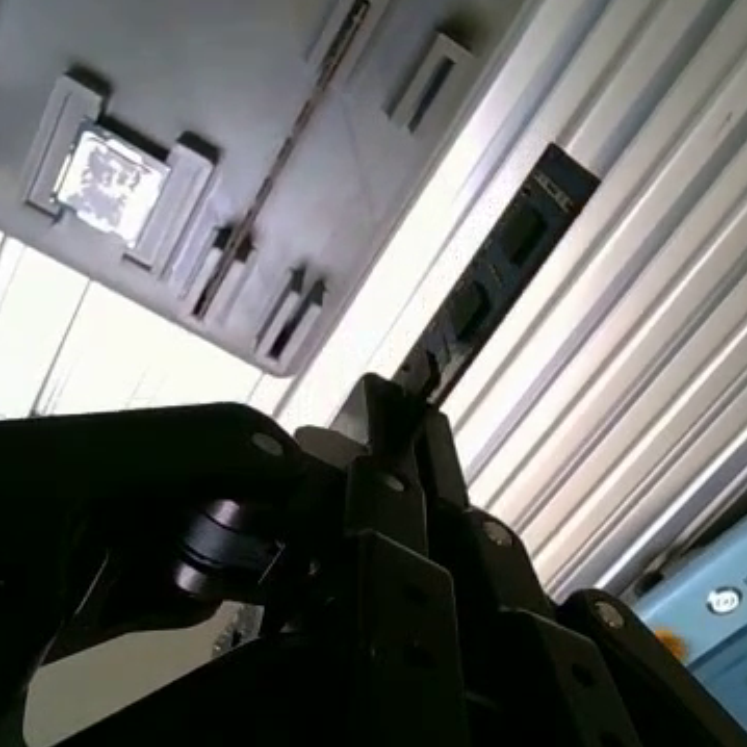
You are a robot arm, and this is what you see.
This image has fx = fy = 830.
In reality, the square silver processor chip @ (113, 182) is 36mm wide.
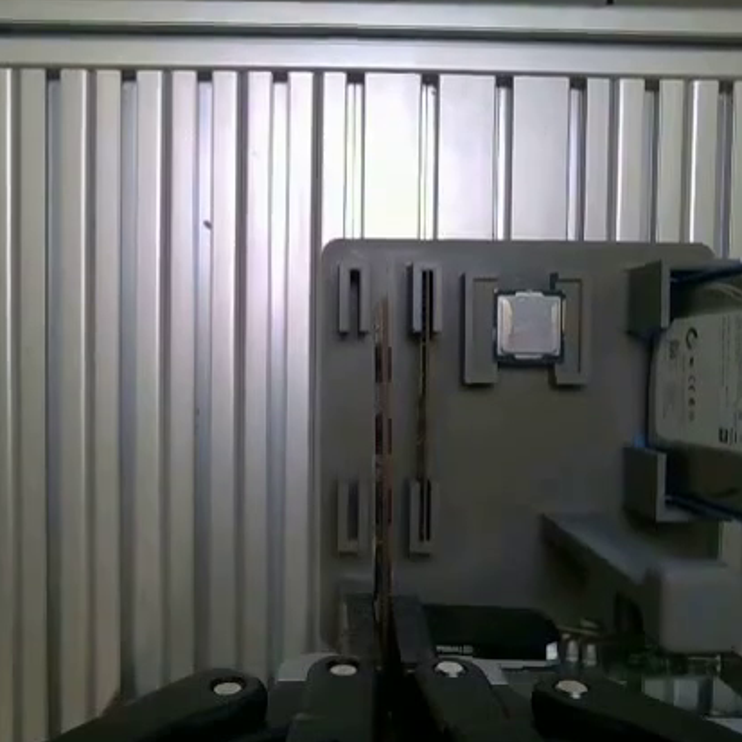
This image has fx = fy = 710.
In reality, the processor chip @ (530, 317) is 34mm wide.
